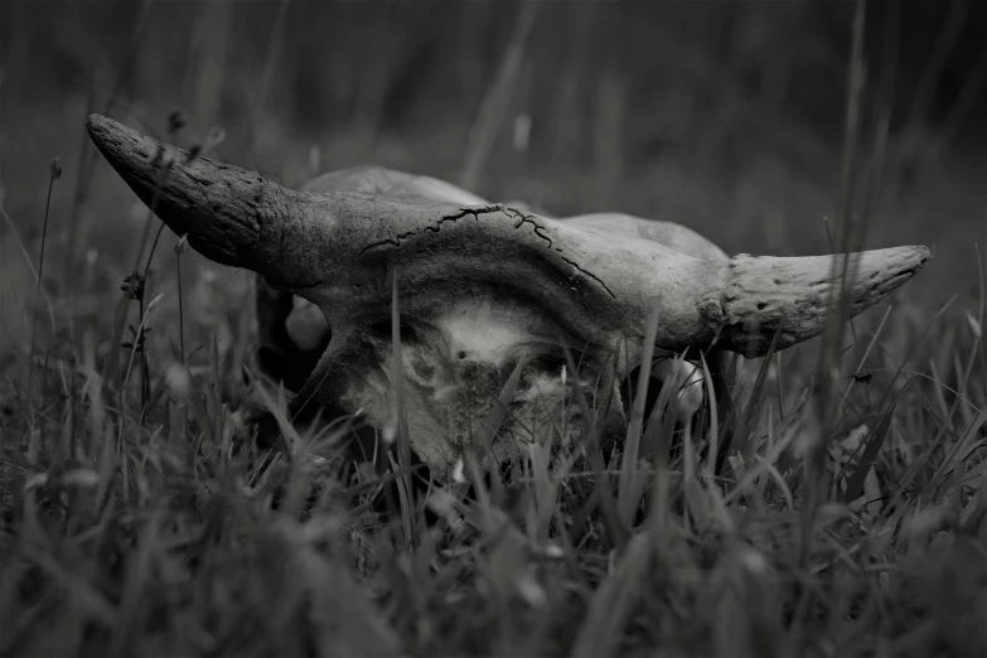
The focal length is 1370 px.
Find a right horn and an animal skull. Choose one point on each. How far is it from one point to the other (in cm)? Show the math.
Right horn: pixel (798, 295), depth ≈ 84.3 cm
Animal skull: pixel (479, 291), depth ≈ 89.7 cm
Gap in the image plane ≈ 19.7 cm
Depth gap = 89.7 − 84.3 = 5.4 cm
Distance = √(gap in the image plane² + depth gap²) = √(19.7² + 5.4²) = 20.4 cm
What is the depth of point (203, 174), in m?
0.861
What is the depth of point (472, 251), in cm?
87.7
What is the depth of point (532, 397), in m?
0.901
